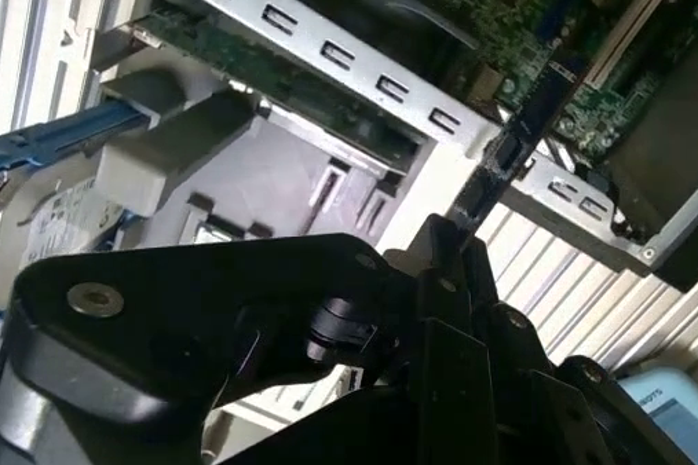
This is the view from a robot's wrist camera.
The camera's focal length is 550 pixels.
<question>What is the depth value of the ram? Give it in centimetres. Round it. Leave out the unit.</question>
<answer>14</answer>
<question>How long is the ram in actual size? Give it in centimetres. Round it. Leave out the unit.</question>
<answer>5</answer>
